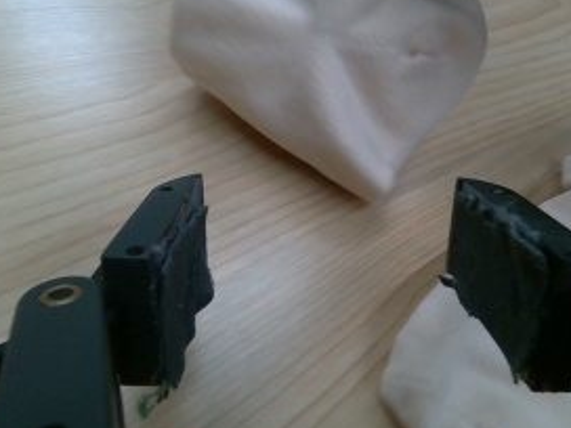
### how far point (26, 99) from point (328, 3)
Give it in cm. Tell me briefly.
~10.1 cm

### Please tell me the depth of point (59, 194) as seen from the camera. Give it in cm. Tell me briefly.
Estimated at 13.0 cm.

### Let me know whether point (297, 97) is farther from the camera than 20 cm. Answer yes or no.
no

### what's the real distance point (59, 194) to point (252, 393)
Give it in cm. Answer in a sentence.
I'd say 7.7 cm.

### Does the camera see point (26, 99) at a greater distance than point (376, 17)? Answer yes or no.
yes

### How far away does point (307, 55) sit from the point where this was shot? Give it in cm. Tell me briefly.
Roughly 12.9 cm from the viewpoint.

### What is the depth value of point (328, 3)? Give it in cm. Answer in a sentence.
That's 12.6 cm.

